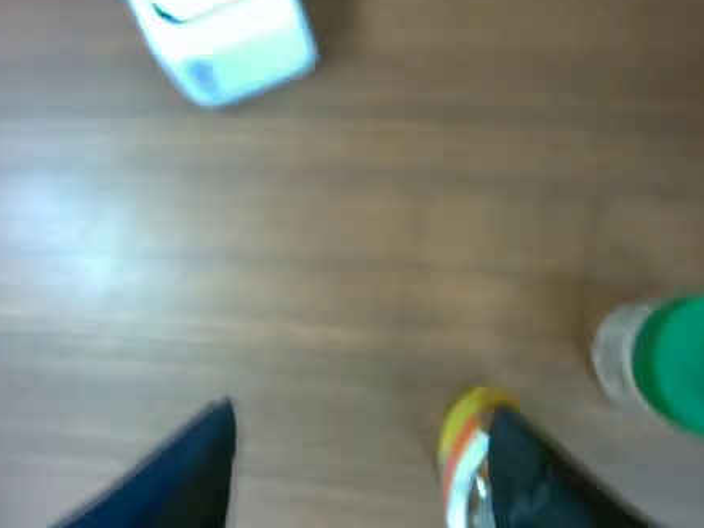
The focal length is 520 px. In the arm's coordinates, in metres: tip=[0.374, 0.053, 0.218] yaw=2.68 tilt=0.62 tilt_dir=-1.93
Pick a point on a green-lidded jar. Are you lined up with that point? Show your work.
Green-lidded jar: at (703, 354)
Where the gripper would land, going straight down: (389, 364)
Offset right in the picture ≈ 0.139 m
Offset up in the picture ≈ 0.010 m
Picture right, in the arm's axes = (cos(yaw), sin(yaw)) = (cos(2.68), sin(2.68)) = (-0.895, 0.445)
Picture up, in the arm's axes = (-sin(yaw), cos(yaw)) = (-0.445, -0.895)
Move = offset right * picture right + offset up * picture up = 0.139 * (-0.895, 0.445) + 0.010 * (-0.445, -0.895) = (-0.129, 0.053) m
Goal = tip + move = (0.374, 0.053) + (-0.129, 0.053) = (0.245, 0.106) m
Distance to move = sqrt((-0.129)^2 + 0.053^2) = 0.139 m
Lined up (within 0.02 m)? 0.139 >= 0.02, so no
